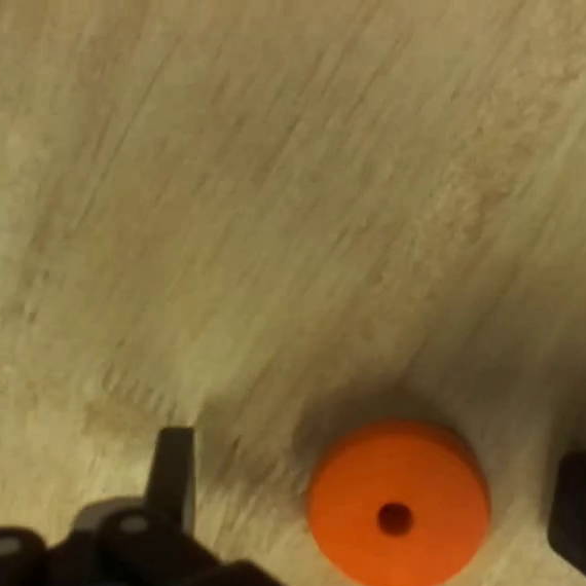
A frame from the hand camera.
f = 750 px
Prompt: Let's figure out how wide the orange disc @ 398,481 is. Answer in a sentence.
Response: It measures about 1.4 inches.

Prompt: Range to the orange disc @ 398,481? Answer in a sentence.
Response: Its depth is about 5.9 inches.

